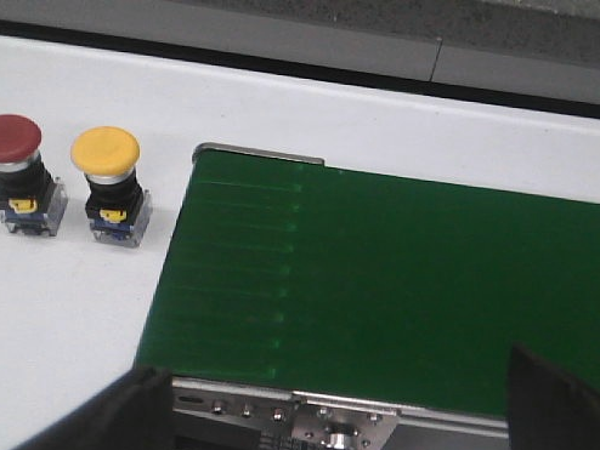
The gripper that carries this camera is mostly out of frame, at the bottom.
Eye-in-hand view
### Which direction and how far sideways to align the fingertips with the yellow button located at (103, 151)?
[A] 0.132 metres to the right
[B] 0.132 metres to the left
[B] 0.132 metres to the left

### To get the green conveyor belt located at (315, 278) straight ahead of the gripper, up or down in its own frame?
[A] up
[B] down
[B] down

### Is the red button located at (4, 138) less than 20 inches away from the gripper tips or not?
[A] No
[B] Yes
[B] Yes

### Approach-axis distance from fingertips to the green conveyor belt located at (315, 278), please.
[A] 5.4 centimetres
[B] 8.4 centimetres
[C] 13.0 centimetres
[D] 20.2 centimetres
[D] 20.2 centimetres

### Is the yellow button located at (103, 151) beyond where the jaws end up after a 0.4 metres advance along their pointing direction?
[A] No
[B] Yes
[A] No

